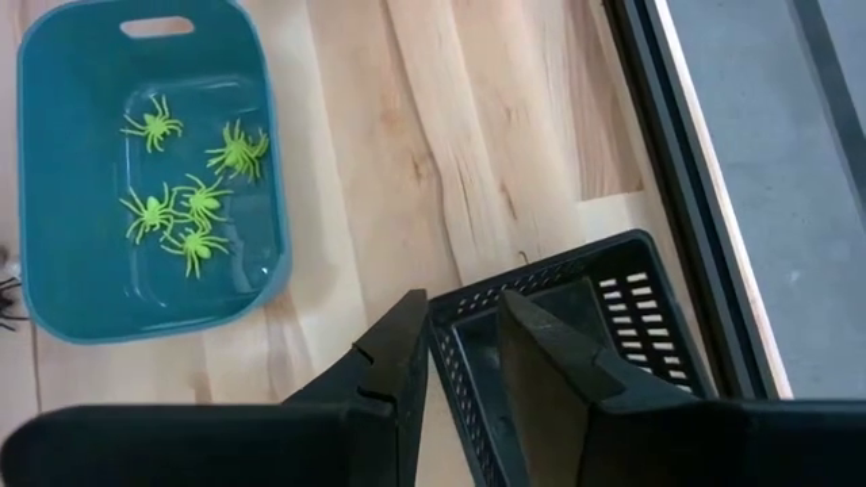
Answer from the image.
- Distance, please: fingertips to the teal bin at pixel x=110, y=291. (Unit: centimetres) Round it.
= 20
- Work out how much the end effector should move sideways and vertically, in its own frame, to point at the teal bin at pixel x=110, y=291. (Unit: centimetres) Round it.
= left: 17; down: 4
